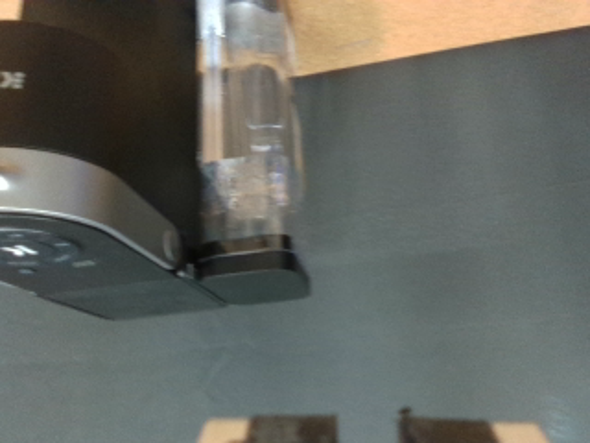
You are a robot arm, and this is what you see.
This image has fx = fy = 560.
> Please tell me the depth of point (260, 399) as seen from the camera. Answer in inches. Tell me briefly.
Relative to the camera, point (260, 399) sits at a depth of 23.2 inches.
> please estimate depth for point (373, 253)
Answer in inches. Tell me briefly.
From where the picture was taken, point (373, 253) is about 24.6 inches away.
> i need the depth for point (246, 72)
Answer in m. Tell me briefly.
The estimated depth of point (246, 72) from the camera is 0.506 meters.
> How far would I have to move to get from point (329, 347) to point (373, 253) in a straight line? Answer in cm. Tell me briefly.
Measured in 3D, the distance from point (329, 347) to point (373, 253) is 11.3 centimeters.
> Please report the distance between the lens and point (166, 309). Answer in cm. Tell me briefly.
Along the camera's viewing axis, point (166, 309) is 51.2 centimeters out.
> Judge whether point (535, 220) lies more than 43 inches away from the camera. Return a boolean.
False
